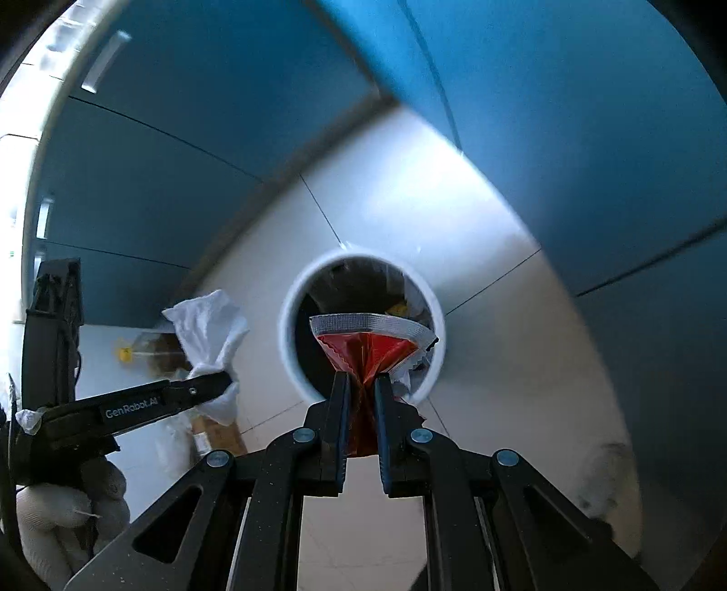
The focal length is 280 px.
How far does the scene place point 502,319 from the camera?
48.8cm

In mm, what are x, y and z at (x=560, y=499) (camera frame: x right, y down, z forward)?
(49, 48, 44)

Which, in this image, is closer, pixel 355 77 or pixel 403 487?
pixel 403 487

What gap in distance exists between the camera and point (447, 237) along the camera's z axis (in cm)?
54.5

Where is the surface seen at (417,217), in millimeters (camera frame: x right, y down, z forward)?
(116, -190, 576)

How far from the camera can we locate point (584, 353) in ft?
1.327

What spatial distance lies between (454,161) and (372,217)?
22.9 centimetres

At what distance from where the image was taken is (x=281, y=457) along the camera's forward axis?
6.6 centimetres

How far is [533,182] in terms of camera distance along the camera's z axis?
0.287 meters

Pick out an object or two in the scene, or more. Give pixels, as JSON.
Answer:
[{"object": "red foil sachet", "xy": [370, 350]}]

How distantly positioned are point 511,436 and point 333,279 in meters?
0.453

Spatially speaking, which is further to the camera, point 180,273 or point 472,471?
point 180,273

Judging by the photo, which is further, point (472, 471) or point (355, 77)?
point (355, 77)

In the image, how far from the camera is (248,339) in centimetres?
78.6

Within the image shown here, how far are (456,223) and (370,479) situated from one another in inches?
24.17

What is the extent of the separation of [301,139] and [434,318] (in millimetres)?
608

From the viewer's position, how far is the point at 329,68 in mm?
460

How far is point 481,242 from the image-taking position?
20.20 inches
